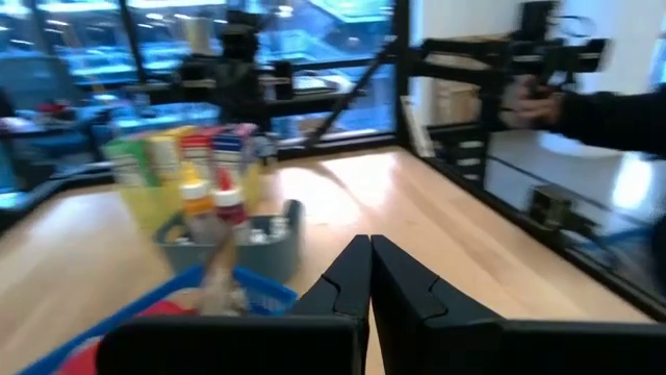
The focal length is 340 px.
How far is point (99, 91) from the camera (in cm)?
314.6
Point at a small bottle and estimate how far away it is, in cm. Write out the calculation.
Pixel: (230, 208)
Edge pixels: (215, 210), (243, 202)
Apparent span = sqrt((243 - 215)^2 + (210 - 202)^2) = 29 px
True span ≈ 3.0 cm
Distance from the camera = focal length * true span / apparent span = 340 * 3.0 / 29 = 35.2 cm
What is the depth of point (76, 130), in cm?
176.9
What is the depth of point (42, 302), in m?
0.361
